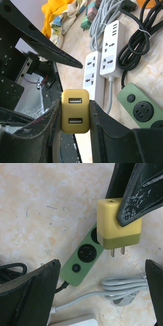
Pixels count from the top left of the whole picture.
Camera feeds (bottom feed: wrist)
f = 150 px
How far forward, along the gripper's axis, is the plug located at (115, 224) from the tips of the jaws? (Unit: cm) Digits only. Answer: 1.8
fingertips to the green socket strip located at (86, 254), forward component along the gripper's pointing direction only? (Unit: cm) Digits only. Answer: 8.6
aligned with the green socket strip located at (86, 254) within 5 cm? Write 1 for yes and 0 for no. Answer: 0
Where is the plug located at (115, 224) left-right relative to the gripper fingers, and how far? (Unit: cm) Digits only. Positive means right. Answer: 1.2
